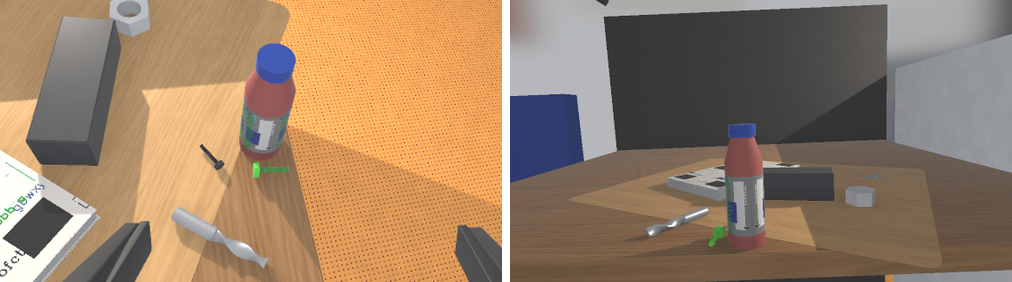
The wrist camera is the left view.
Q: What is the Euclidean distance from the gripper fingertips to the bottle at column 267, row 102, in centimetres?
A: around 27.1 cm
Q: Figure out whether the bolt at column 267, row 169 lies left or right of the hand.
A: left
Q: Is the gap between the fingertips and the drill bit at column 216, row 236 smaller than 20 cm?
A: no
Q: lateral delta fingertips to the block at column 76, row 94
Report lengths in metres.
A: left 0.203 m
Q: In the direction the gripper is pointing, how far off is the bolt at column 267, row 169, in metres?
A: around 0.311 m
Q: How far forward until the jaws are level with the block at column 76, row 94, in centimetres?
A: around 30.1 cm
